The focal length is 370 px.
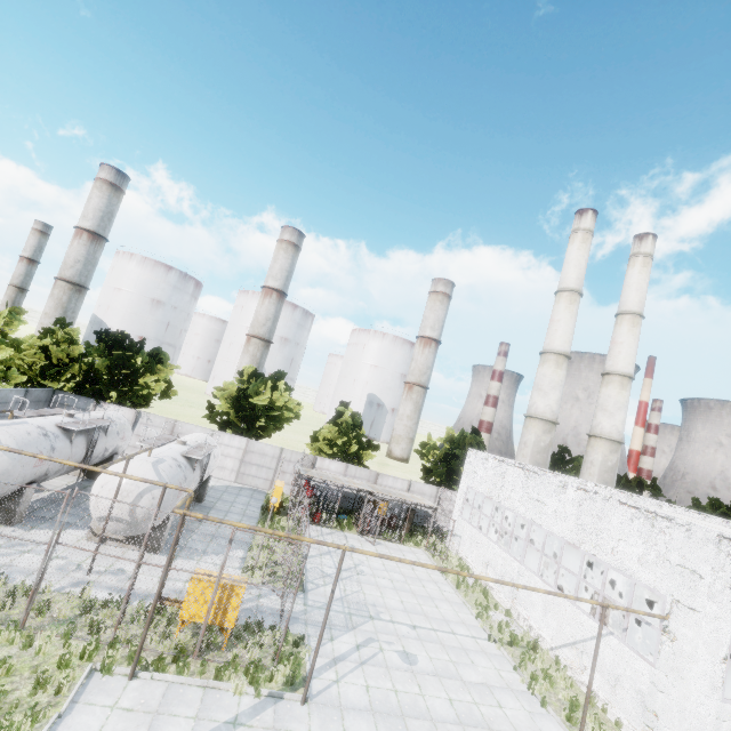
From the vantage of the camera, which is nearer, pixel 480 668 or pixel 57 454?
pixel 480 668

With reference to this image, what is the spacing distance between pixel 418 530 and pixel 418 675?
56.0 ft

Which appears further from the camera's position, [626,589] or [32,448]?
[626,589]

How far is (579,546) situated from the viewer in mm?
17344

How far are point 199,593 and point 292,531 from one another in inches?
440

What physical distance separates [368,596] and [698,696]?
1225 cm

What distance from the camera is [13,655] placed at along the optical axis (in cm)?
967

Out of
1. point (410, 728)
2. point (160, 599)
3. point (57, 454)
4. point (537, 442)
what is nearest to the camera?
point (410, 728)

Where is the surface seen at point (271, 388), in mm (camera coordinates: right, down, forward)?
(-8524, 2118, 33062)

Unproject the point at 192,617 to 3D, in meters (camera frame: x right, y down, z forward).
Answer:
(-5.54, 8.07, 11.71)

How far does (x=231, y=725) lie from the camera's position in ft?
30.9

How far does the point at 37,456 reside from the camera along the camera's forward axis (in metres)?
11.6

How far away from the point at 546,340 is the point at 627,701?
87.3ft

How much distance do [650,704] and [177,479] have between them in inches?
789

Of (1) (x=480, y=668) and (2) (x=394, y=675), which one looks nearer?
(2) (x=394, y=675)

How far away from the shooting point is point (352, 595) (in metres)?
17.6

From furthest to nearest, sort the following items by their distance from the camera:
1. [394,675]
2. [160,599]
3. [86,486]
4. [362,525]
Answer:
[362,525], [86,486], [394,675], [160,599]

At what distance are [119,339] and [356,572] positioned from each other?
25300 millimetres

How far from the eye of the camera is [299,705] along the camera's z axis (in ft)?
34.8

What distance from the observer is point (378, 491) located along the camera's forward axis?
2681 centimetres

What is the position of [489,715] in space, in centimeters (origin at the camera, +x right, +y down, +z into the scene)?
(417, 1179, 1230)

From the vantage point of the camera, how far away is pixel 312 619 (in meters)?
14.8

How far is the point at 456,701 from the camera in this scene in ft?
41.0
